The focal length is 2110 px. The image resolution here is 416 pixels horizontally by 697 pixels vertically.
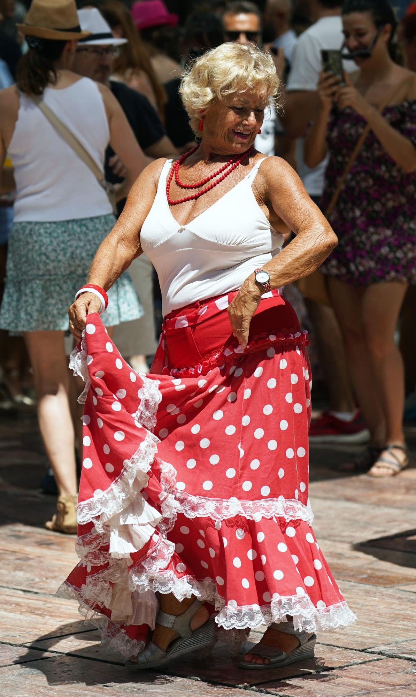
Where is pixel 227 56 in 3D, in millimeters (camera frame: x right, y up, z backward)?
(63, 939, -6781)

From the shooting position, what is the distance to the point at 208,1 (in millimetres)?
15352

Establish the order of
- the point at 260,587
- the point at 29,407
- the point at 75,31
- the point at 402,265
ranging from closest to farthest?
the point at 260,587 < the point at 75,31 < the point at 402,265 < the point at 29,407

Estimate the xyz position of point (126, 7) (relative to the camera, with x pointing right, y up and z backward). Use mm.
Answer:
(-518, 2160, -13359)

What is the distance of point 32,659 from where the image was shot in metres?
6.77

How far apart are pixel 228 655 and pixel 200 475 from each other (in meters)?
0.74

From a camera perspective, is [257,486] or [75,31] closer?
[257,486]

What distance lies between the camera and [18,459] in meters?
13.1

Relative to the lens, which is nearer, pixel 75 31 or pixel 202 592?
pixel 202 592

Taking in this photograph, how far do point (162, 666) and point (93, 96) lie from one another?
3.88 meters

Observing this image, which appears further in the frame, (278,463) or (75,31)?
(75,31)

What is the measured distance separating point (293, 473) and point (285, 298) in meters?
0.64

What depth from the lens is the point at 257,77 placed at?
21.9ft

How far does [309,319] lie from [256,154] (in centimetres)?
929

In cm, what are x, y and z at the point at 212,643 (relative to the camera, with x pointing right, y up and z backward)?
(1, -95, -678)

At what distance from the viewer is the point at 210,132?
7020 millimetres

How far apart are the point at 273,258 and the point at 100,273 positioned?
0.69 metres

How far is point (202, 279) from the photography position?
22.5 ft

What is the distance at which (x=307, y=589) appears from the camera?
21.0 ft

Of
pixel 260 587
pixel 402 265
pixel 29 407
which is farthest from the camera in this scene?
pixel 29 407

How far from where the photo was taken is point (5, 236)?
15.5 metres

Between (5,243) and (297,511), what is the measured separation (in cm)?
955

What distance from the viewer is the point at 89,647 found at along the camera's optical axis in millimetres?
7055
